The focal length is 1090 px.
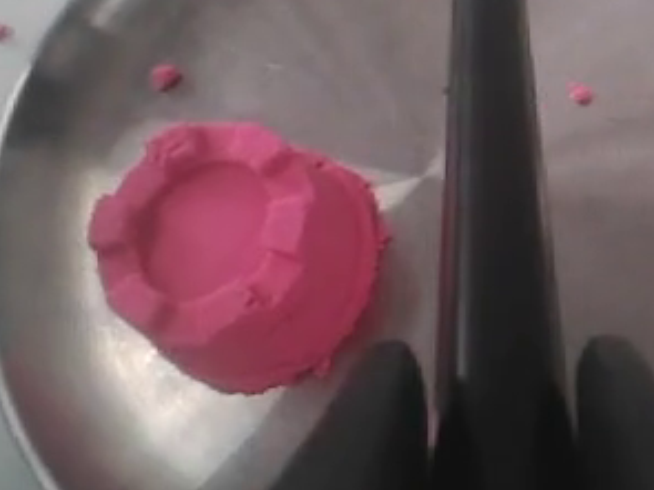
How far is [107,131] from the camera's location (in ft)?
1.191

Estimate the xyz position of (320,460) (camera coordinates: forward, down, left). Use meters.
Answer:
(0.093, 0.018, 0.000)

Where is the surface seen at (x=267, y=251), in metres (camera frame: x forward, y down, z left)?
(0.291, 0.002, 0.015)

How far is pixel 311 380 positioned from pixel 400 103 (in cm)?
9.1

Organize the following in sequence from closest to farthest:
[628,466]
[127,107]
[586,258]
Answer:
[628,466], [586,258], [127,107]

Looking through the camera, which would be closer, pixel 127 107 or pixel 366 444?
pixel 366 444

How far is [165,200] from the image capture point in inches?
12.29

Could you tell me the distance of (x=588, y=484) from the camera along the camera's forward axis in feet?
0.313

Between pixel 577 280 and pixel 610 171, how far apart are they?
0.114 ft

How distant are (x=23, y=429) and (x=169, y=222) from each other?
71 mm

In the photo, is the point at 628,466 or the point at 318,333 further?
the point at 318,333

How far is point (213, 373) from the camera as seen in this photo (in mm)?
309

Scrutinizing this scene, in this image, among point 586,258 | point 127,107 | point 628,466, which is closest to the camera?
point 628,466

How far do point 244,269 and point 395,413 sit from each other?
0.197 metres

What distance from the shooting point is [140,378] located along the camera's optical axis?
0.331m

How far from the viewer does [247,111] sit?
35.5 centimetres

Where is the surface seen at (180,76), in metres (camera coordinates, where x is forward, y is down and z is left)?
(0.366, -0.056, 0.048)

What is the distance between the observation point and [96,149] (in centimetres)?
36.1

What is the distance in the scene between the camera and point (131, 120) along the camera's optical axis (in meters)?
0.364

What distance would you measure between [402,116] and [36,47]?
123 millimetres

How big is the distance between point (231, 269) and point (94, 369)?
6.4cm

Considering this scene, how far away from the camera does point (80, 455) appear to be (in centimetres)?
31.9
